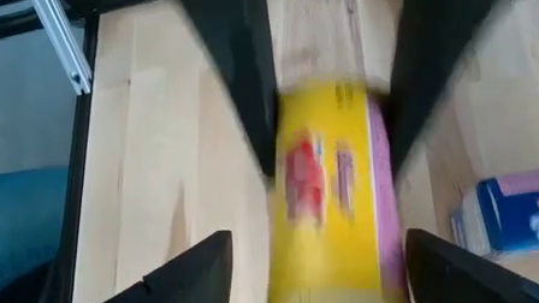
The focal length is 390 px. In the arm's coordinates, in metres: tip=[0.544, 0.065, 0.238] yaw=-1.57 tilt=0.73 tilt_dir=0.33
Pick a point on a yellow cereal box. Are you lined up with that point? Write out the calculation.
Yellow cereal box: pixel (336, 286)
Going straight down, the gripper lands at: (324, 245)
Gap right in the picture ≈ 0.006 m
Gap up in the picture ≈ -0.012 m
Picture right, in the arm's axes = (cos(yaw), sin(yaw)) = (cos(-1.57), sin(-1.57)) = (0.001, -1.000)
Picture up, in the arm's axes = (-sin(yaw), cos(yaw)) = (1.000, 0.001)
Move = gap right × picture right + gap up × picture up = 0.006 × (0.001, -1.000) + (-0.012) × (1.000, 0.001) = (-0.012, -0.006) m
New position = tip + move = (0.544, 0.065) + (-0.012, -0.006) = (0.532, 0.059) m
Length of the move = √((-0.012)² + (-0.006)²) = 0.013 m
Lined up (within 0.02 m)? 0.013 < 0.02, so yes
